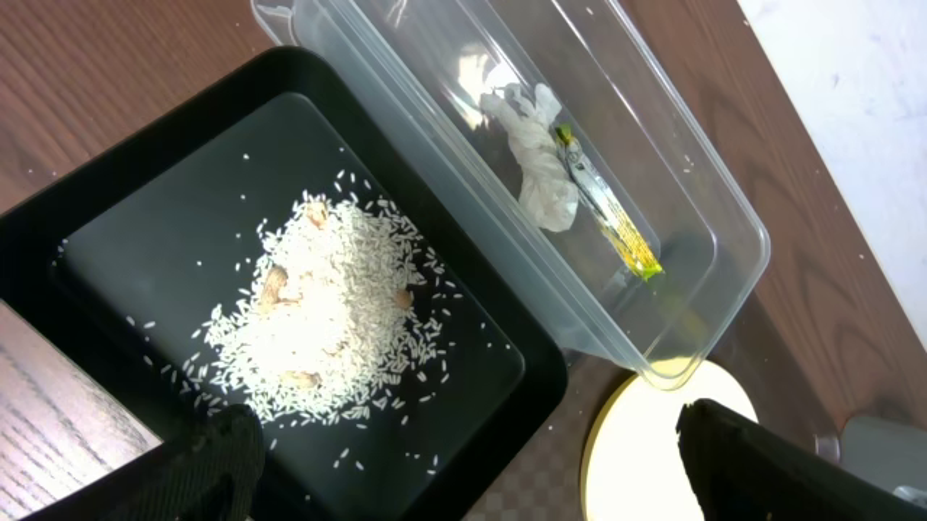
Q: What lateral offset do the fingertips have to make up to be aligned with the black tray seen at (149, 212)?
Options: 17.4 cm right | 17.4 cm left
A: 17.4 cm left
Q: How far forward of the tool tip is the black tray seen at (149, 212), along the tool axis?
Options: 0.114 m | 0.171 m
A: 0.171 m
